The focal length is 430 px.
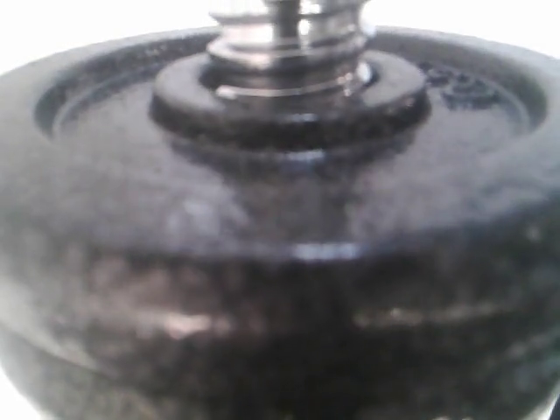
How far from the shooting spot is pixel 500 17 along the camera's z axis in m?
0.249

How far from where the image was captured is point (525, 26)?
0.835 ft
